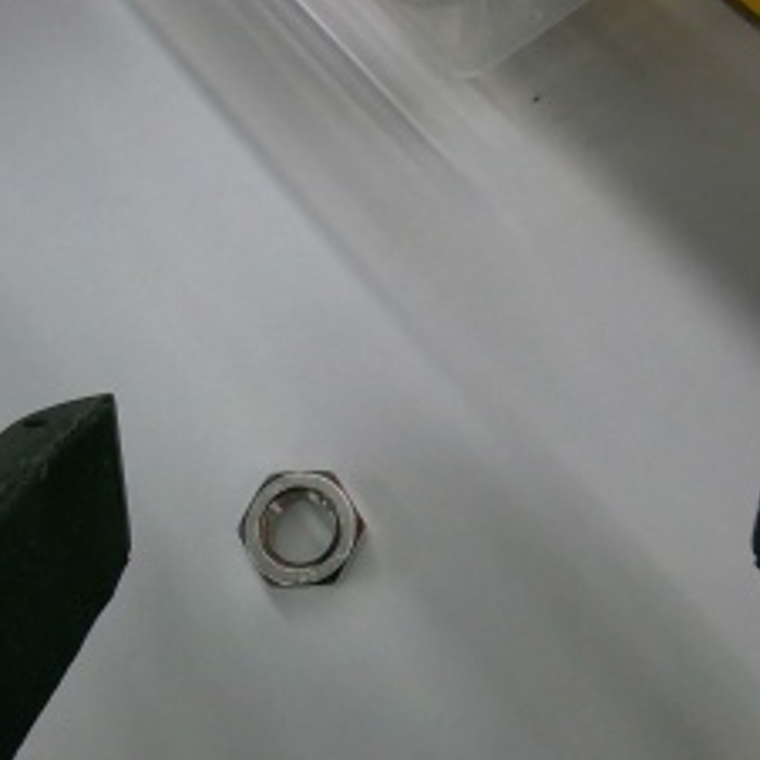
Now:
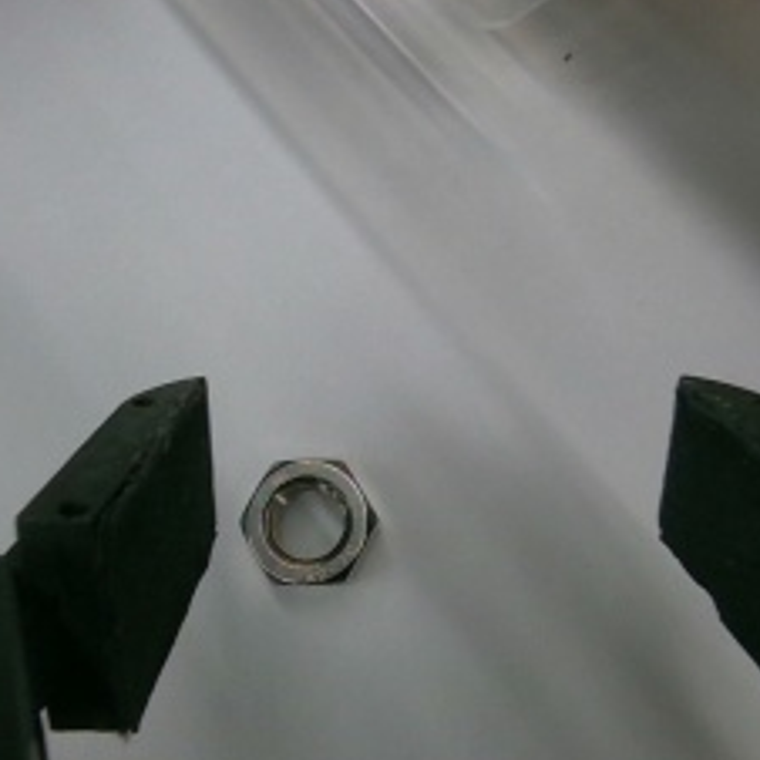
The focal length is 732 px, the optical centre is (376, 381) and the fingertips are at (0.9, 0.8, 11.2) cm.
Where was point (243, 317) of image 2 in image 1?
[238, 340]
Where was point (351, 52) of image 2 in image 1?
[336, 92]
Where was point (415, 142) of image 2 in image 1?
[396, 178]
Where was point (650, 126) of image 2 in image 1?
[613, 163]
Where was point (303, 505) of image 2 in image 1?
[296, 513]
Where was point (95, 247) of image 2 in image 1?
[96, 273]
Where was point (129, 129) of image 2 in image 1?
[126, 162]
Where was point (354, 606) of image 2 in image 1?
[346, 607]
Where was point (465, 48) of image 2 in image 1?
[443, 93]
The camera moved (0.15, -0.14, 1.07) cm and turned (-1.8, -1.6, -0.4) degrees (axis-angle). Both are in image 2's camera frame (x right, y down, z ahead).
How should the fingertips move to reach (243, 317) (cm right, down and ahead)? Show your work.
Match in image 1: (238, 340)
Lens distortion: small
Without the rotation = (238, 340) rotated by (1.8, 1.6, 0.4) degrees = (259, 316)
Shift in x = 259 - 243 = 16 px
Pixels from centre = 259 - 376 = -117 px
Depth = (focal length * move right - pixels from centre * move ahead) / shift = (732 * 0.15 - (-117) * 1.07) / 16 = (109.8 - (-125.19)) / 16 = 234.99 / 16 = 14.7 cm
Right of the camera = (x - centre x) * depth / focal length = (243 - 376) * 14.7 / 732 = -2.7 cm
Down from the camera = (y - centre y) * depth / focal length = (317 - 381) * 14.7 / 732 = -1.3 cm
Offset = (right, down, depth) - fingertips = (-2.7, -1.3, 14.7) - (0.9, 0.8, 11.2) = (-3.6, -2.1, 3.5) cm
Between the fingers? no
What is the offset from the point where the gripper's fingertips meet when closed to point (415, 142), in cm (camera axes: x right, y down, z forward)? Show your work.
Match in image 1: (396, 178)
Lens distortion: small, but the parallax is too slight for a reliable depth
Depth: about 15.6 cm
Right of the camera = (x - centre x) * depth / focal length = (415 - 376) * 15.6 / 732 = 0.8 cm
Down from the camera = (y - centre y) * depth / focal length = (142 - 381) * 15.6 / 732 = -5.1 cm
Offset = (right, down, depth) - fingertips = (0.8, -5.1, 15.6) - (0.9, 0.8, 11.2) = (-0.1, -5.9, 4.4) cm
Between the fingers? no
